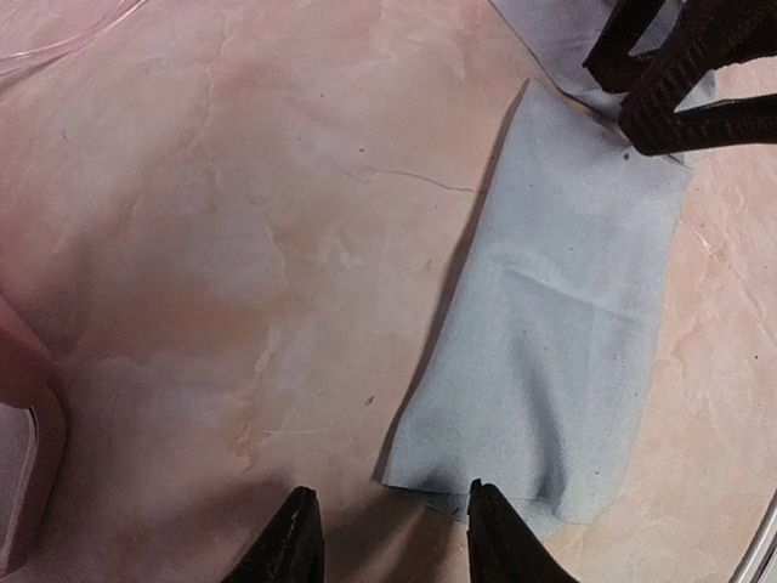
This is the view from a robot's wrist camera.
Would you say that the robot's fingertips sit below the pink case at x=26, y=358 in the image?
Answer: Yes.
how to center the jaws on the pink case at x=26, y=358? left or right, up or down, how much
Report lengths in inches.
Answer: Left 3.1 in and up 1.7 in.
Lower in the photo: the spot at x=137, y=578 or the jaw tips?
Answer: The spot at x=137, y=578.
